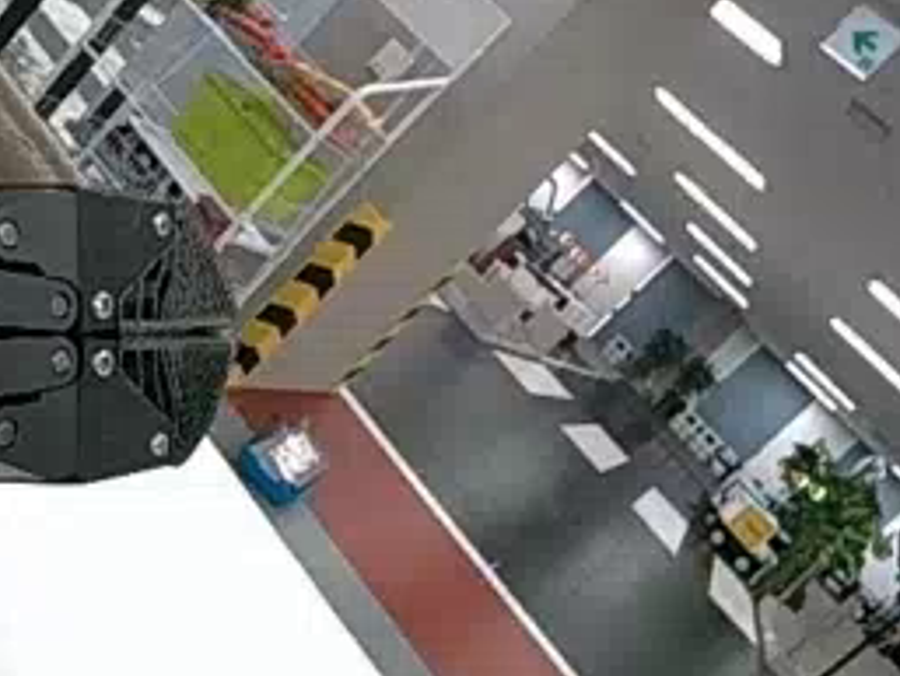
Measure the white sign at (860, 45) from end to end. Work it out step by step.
Real span ≈ 23.5 cm
Endpoints: (840, 66), (885, 21)
Apparent span = √((885 - 840)² + (66 - 21)²) = 64 px
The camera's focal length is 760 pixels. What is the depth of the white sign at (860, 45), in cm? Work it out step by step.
Distance from the camera = focal length · real span / apparent span = 760 · 23.5 / 64 = 279.1 cm
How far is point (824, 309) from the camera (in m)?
8.32
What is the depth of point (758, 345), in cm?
1236.1
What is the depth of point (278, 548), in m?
0.65
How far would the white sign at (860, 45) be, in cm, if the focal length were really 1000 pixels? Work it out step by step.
Distance from the camera = focal length · real span / apparent span = 1000 · 23.5 / 64 = 367.2 cm
